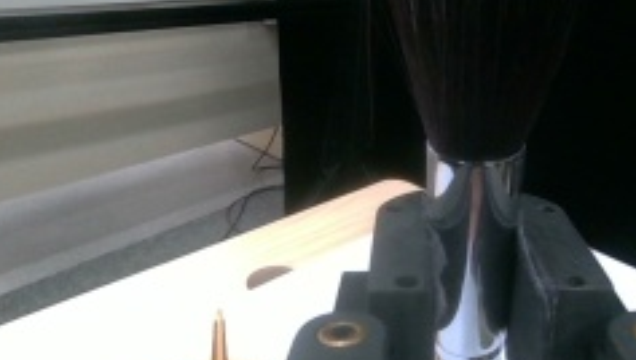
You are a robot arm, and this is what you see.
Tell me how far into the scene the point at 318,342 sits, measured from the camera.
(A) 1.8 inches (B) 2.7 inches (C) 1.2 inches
B
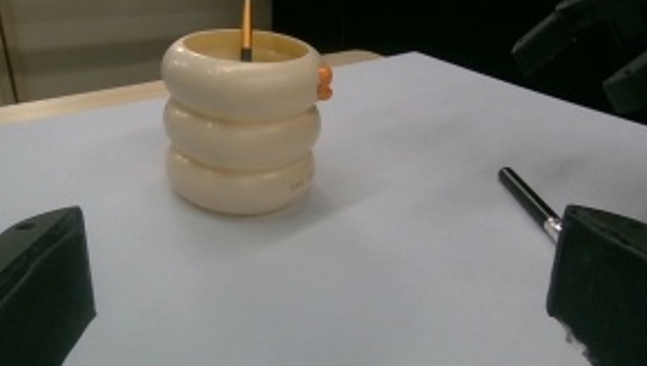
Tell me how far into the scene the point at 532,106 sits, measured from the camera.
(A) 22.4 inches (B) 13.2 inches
A
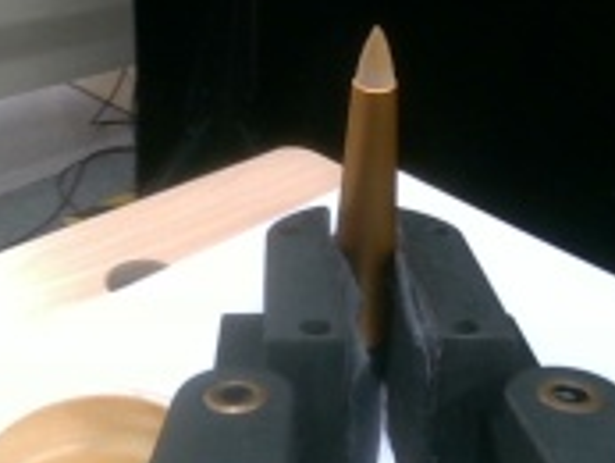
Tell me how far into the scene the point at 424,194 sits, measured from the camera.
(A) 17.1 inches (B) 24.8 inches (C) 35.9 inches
B
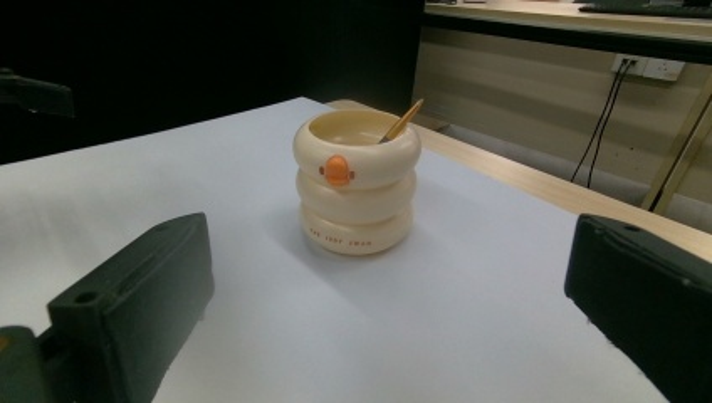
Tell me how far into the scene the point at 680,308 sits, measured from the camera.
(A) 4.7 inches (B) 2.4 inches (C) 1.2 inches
B
